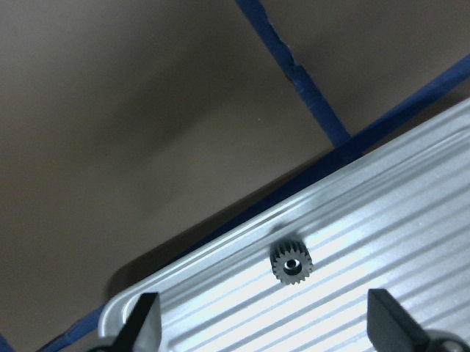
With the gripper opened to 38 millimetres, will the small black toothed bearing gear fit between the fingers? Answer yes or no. Yes.
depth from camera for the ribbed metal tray Around 184 millimetres.
